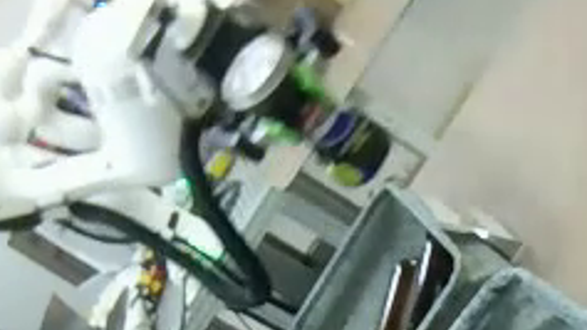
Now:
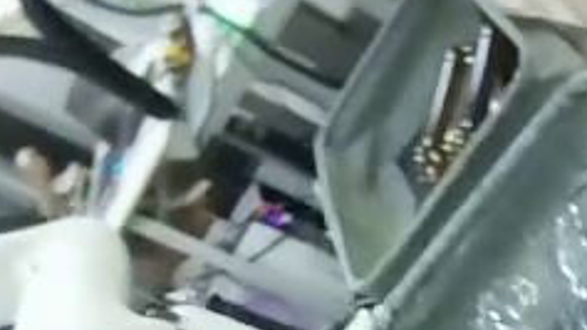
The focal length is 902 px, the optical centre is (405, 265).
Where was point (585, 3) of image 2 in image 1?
[513, 219]
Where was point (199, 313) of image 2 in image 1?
out of view
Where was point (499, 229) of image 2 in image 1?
out of view
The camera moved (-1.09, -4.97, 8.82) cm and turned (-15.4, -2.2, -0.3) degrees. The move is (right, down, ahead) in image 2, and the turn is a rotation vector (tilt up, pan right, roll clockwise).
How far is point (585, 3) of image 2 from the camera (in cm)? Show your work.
Match in image 1: (513, 219)
Lens distortion: too large to triangulate
Depth ≈ 69.8 cm
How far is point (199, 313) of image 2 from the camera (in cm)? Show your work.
Match in image 1: out of view, so can't triangulate
Depth ≈ 93.5 cm
